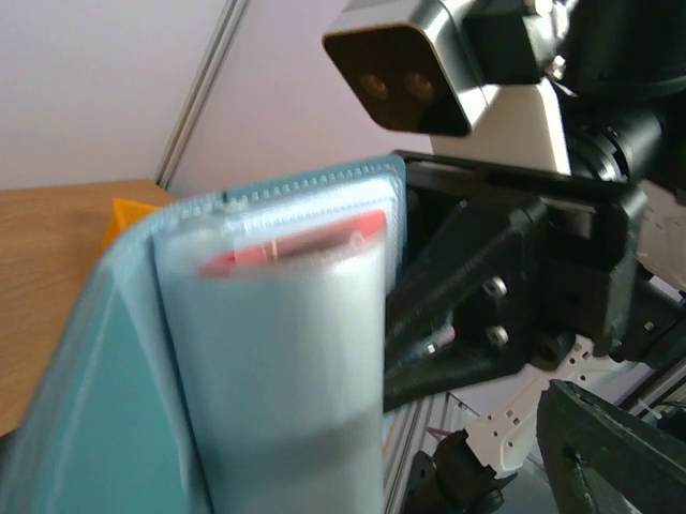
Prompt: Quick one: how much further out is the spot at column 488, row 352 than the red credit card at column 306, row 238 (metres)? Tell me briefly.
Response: About 0.048 m further away.

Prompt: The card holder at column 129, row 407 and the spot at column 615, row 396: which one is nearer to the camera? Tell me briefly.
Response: The card holder at column 129, row 407, I think.

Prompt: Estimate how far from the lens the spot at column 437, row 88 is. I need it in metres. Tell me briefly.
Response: 0.115 m.

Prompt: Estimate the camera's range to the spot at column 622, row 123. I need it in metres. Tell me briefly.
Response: About 0.177 m from the camera.

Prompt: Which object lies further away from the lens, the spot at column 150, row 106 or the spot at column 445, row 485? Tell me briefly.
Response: the spot at column 150, row 106

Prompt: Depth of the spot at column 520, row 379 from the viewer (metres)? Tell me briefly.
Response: Looks like 0.784 m.

